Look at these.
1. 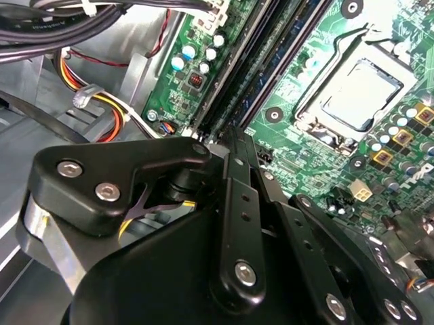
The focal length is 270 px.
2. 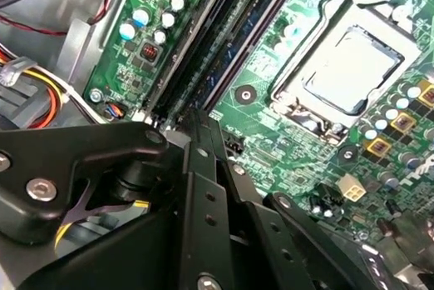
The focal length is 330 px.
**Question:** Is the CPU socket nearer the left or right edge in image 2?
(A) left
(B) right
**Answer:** B

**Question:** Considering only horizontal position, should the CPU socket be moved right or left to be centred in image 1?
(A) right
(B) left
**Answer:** B

